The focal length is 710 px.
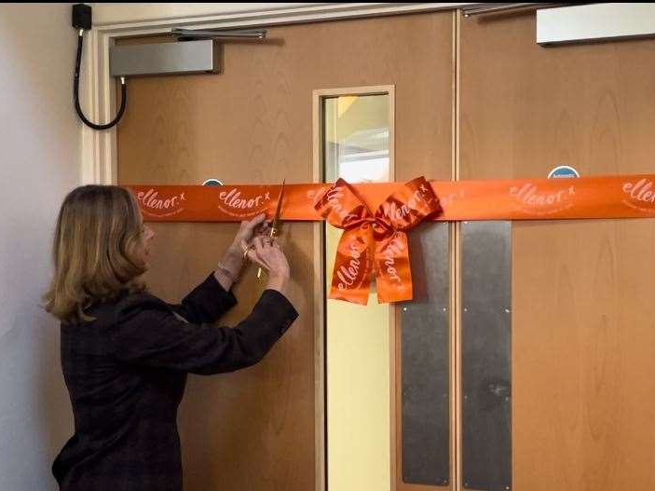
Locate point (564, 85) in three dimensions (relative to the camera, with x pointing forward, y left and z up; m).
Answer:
(1.62, -0.53, 0.36)

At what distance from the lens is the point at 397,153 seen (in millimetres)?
1721

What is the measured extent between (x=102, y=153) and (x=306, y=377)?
80 centimetres

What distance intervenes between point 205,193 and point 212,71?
12.4 inches

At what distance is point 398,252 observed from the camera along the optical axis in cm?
167

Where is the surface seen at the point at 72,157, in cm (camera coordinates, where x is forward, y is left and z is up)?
(185, 67, 23)

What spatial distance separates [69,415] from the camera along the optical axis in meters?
1.86

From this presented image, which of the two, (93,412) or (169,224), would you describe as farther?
(169,224)

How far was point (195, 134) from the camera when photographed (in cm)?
186

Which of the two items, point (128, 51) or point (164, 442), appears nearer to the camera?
point (164, 442)

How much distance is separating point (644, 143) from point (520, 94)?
0.95ft

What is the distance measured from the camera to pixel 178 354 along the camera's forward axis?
144 cm

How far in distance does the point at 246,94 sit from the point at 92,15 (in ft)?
1.52

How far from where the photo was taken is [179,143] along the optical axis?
6.16 ft

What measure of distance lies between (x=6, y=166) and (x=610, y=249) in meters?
1.38

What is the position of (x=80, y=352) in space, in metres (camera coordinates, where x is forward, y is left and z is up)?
(1.47, 0.51, -0.22)

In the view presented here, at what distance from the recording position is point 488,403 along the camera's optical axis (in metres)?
1.68

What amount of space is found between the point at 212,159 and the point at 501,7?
795mm

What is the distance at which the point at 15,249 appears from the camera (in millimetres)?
1656

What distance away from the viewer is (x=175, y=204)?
1851 millimetres
